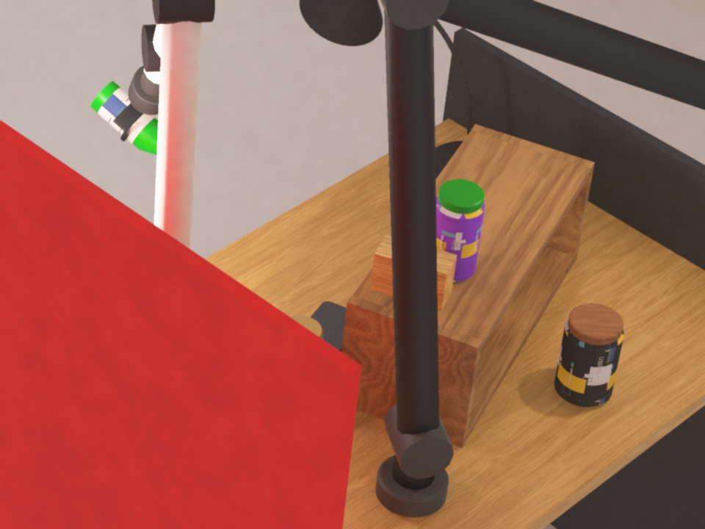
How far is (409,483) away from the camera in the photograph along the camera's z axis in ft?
10.206

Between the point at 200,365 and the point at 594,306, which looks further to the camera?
the point at 594,306

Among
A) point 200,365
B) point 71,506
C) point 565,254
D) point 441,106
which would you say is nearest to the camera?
point 200,365

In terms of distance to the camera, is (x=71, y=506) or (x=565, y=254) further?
(x=565, y=254)

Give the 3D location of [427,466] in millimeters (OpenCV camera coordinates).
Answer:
(98, 263, 3077)

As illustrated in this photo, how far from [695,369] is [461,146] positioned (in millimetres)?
472

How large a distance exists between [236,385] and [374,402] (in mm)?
592

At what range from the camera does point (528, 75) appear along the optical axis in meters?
3.680

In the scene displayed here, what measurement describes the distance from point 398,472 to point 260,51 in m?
2.218

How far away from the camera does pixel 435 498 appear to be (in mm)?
3113

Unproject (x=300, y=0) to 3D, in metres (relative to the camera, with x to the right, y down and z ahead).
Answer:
(-0.083, -0.424, 3.783)

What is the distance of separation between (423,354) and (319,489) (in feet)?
1.157

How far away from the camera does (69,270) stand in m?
2.837

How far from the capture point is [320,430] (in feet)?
8.582

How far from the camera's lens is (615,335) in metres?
3.252

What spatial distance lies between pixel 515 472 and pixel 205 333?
2.234 ft

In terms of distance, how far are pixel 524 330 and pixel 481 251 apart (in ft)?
0.620

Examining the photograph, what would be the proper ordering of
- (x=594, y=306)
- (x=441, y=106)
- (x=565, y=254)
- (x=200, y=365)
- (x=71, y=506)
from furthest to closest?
(x=441, y=106) > (x=565, y=254) > (x=594, y=306) > (x=71, y=506) > (x=200, y=365)

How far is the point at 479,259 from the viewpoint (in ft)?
10.737

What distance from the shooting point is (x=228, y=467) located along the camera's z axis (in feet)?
9.113

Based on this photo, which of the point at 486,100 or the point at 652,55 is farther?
the point at 486,100

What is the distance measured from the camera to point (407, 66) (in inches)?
105.20

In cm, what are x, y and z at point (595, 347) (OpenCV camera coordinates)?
(33.6, 11.5, 325.3)
